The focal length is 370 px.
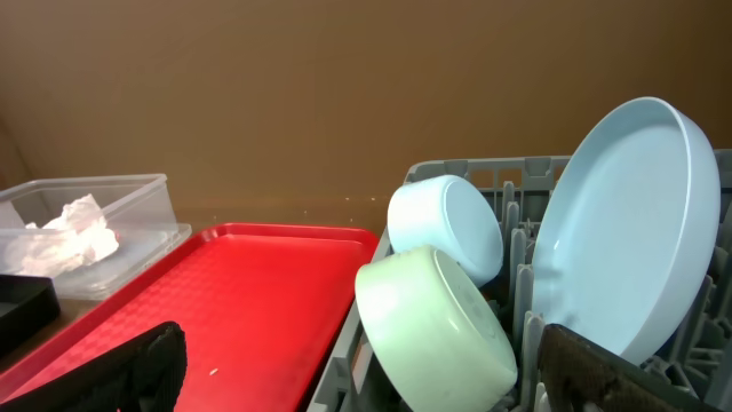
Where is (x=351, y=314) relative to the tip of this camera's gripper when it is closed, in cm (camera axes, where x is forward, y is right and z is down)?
(14.4, -0.7, 3.5)

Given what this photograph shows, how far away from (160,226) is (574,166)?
564 millimetres

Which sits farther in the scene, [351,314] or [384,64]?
[384,64]

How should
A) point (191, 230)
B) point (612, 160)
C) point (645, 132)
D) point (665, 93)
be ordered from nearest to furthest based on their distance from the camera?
point (645, 132), point (612, 160), point (665, 93), point (191, 230)

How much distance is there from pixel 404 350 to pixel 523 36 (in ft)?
1.54

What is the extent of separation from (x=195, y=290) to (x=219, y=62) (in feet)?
1.25

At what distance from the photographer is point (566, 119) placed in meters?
0.52

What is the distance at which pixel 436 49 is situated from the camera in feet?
1.73

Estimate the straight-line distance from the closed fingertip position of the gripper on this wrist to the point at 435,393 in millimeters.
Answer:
116

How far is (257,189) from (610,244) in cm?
59.1

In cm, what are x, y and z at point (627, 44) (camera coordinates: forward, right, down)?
(46.7, 33.7, -20.5)

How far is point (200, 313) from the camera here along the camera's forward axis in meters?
0.42

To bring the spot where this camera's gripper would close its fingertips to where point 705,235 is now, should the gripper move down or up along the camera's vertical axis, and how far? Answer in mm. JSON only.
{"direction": "up", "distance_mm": 22}

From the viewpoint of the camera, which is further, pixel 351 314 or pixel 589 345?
pixel 351 314

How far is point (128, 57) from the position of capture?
0.66 metres

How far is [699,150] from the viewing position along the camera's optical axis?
0.17 m

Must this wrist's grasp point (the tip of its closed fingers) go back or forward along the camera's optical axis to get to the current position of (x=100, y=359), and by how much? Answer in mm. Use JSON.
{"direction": "back", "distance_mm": 25}

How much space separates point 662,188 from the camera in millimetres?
212

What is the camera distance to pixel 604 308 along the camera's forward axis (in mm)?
244

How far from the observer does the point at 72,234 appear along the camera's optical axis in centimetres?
44.9

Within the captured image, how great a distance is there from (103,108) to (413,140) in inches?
24.06

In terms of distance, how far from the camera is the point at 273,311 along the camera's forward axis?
0.40 m

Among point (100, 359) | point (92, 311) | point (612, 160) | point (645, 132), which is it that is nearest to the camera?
point (100, 359)

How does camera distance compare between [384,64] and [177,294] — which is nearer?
[177,294]

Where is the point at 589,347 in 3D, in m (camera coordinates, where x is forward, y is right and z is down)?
(0.077, 0.048, 0.030)

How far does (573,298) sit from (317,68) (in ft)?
1.56

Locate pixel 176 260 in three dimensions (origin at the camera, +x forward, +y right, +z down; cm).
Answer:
(52.6, -26.4, 7.9)
